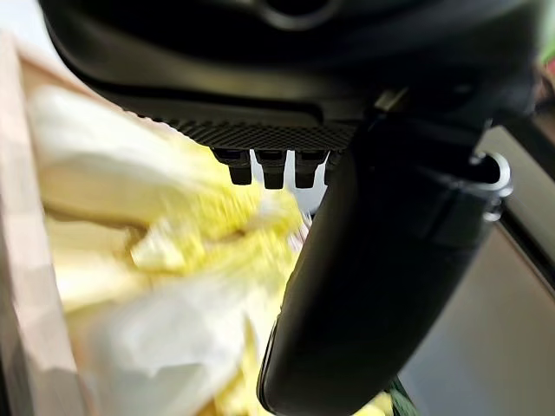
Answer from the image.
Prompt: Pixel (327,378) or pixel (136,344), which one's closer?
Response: pixel (327,378)

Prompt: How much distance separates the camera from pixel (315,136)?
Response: about 7.0 cm

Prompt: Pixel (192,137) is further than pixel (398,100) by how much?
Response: about 2.7 cm

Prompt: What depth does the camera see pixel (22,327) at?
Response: about 9.6 cm

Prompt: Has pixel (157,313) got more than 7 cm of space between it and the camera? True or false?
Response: true

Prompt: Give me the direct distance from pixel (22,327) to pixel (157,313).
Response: about 4.8 cm

